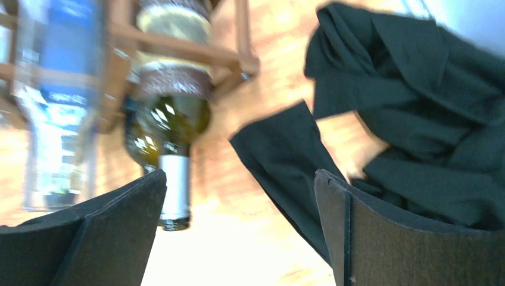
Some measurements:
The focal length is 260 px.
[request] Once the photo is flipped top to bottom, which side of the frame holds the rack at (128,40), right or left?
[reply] left
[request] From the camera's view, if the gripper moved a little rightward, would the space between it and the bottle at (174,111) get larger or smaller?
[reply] larger
